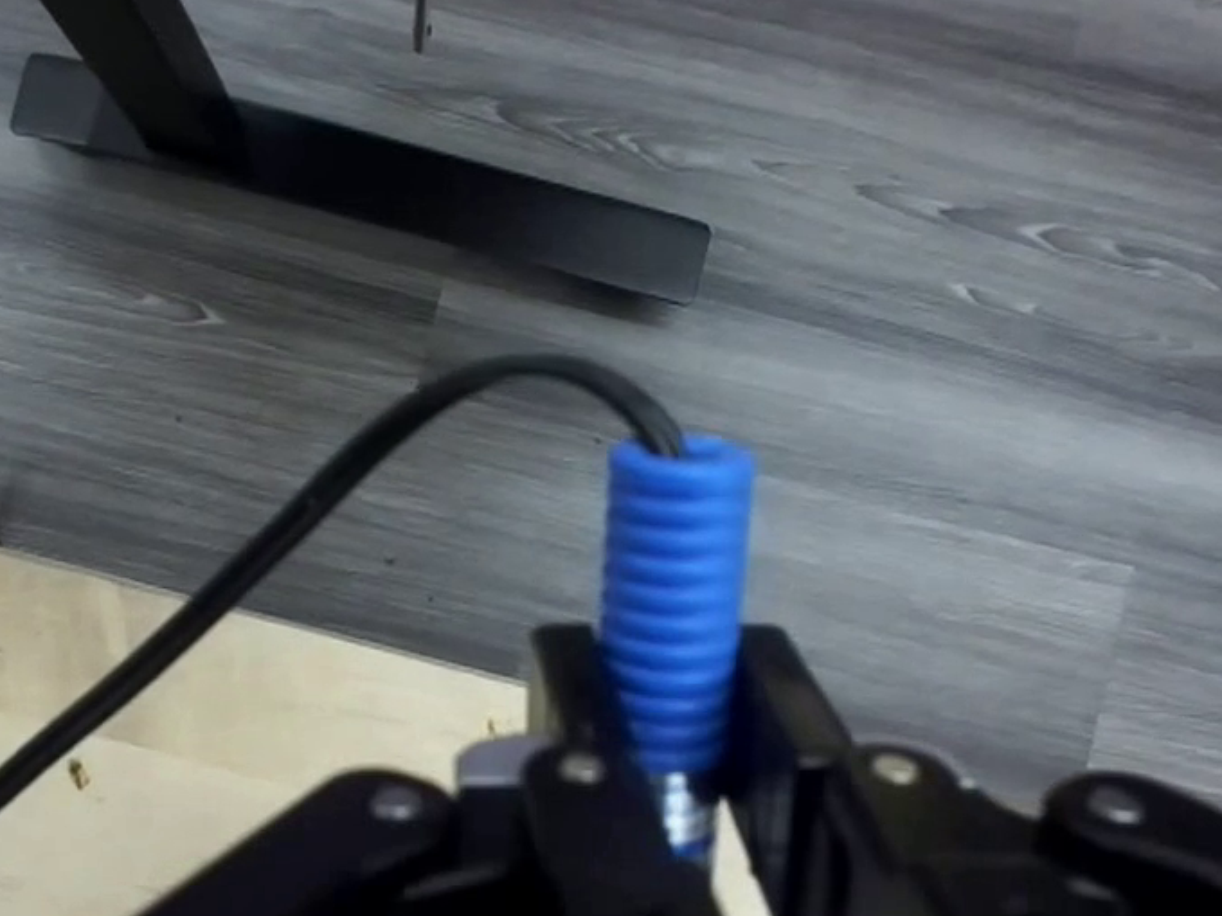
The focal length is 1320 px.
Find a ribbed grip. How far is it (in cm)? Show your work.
Pixel: (677, 567)
Edges: (663, 775), (682, 457)
Size in the image = √((682 − 663)² + (775 − 457)²) = 319 px
Real size ≈ 3.9 cm
Distance from the camera = focal length × real size ÷ size in the image = 1320 × 3.9 ÷ 319 = 16.1 cm
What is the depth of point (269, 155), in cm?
124.8
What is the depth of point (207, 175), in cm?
127.0
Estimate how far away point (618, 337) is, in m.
1.31
